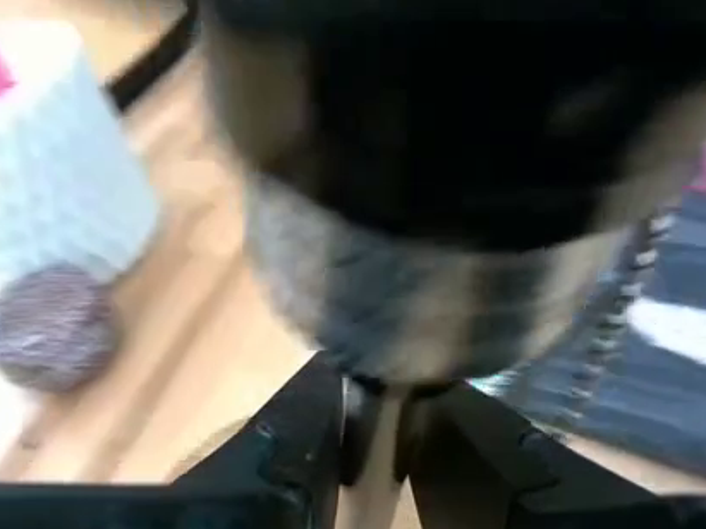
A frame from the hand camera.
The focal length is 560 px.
Say which is more distant from the camera: pixel (217,249) or pixel (442,476). Answer in JSON.
=> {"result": "pixel (217,249)"}
Can you measure pixel (203,258) to pixel (217,249) in cm? Answer in JSON.
=> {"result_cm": 1.0}
Can you measure pixel (33,16) to pixel (79,370) in cm? Answer in JSON.
=> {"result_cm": 65.0}
Quick sanity check: pixel (93,263) more than 20 centimeters out from the camera? Answer in JSON.
=> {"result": true}
How far off is pixel (432,401) from whoever took this picture in cm? Answer in JSON.
=> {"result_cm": 8.1}
the depth at pixel (203,258) in cm? Answer in JSON.
=> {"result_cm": 32.5}
If I'm looking through this camera, how far away is pixel (33,16) in cm? Answer in JSON.
=> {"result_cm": 70.2}
Judging from the image, how far is pixel (93,263) from pixel (432,401) in cm? Answer in JSON.
=> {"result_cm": 27.0}
